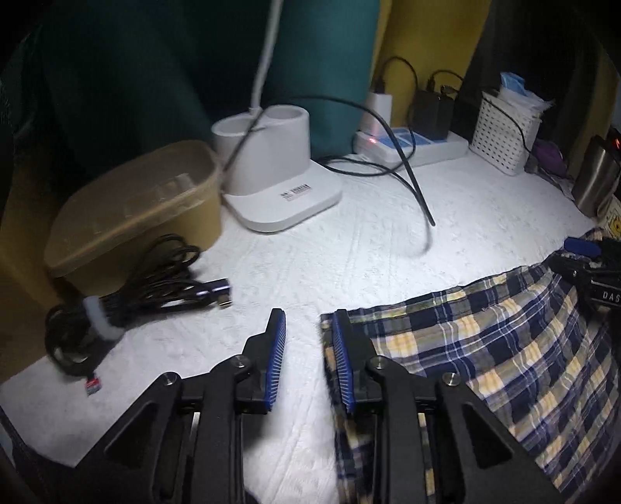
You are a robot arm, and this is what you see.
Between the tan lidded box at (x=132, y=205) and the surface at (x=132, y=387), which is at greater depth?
tan lidded box at (x=132, y=205)
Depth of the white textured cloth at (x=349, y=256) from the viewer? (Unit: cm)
17.1
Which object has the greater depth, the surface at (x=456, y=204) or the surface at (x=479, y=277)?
surface at (x=456, y=204)
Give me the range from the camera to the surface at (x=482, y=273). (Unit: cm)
15.8
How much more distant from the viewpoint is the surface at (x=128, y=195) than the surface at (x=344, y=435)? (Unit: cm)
4.3
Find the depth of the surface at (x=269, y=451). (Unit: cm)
8.8
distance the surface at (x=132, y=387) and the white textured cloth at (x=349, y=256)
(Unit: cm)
17.5
